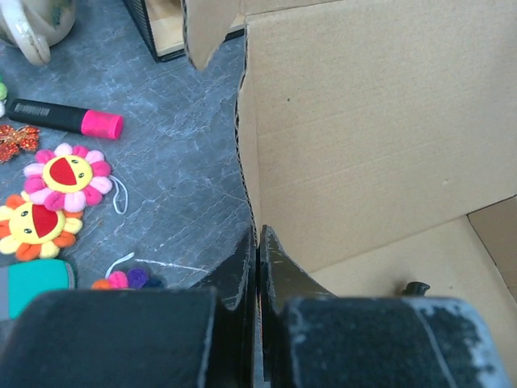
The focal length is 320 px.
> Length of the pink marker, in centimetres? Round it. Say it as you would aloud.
eleven centimetres
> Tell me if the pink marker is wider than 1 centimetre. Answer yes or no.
yes
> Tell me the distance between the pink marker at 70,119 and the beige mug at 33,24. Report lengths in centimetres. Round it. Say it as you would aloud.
nine centimetres
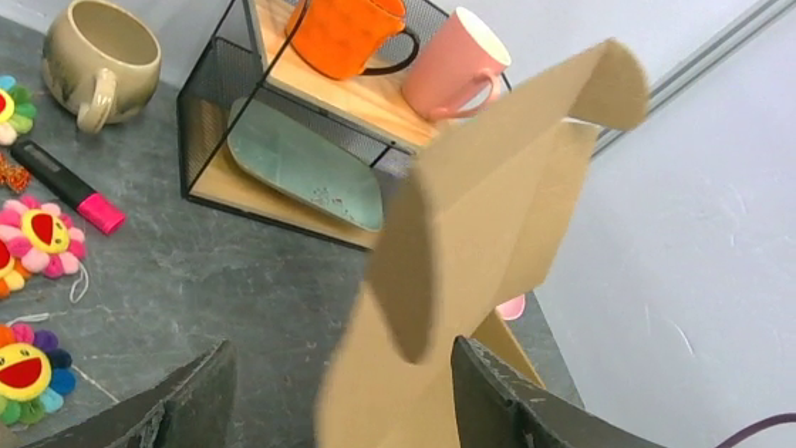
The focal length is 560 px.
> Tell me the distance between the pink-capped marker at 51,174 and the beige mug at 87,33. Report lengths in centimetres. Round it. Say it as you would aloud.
fifteen centimetres
